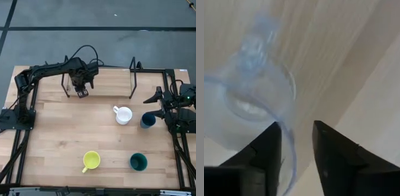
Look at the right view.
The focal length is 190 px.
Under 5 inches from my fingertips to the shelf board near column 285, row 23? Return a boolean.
true
